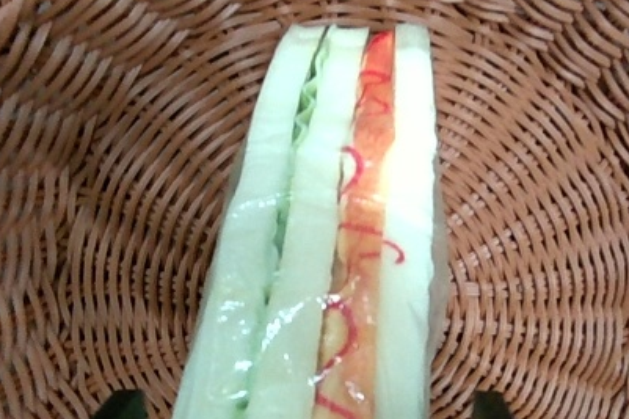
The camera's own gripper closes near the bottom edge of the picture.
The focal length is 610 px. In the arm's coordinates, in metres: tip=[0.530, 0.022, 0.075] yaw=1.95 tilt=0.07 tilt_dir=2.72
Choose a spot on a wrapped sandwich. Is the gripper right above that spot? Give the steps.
Wrapped sandwich: pixel (322, 297)
Going straight down, the gripper lands at: (313, 405)
Offset right in the image ≈ 0.003 m
Offset up in the image ≈ 0.037 m
Image right, in the arm's axes = (cos(yaw), sin(yaw)) = (cos(1.95), sin(1.95)) = (-0.370, 0.929)
Image up, in the arm's axes = (-sin(yaw), cos(yaw)) = (-0.929, -0.370)
Move = offset right · image right + offset up · image up = 0.003 · (-0.370, 0.929) + 0.037 · (-0.929, -0.370) = (-0.035, -0.011) m
Target = tip + move = (0.530, 0.022) + (-0.035, -0.011) = (0.495, 0.011) m
Length of the move = √((-0.035)² + (-0.011)²) = 0.037 m
Lined up (within 0.02 m)? 0.037 ≥ 0.02, so no
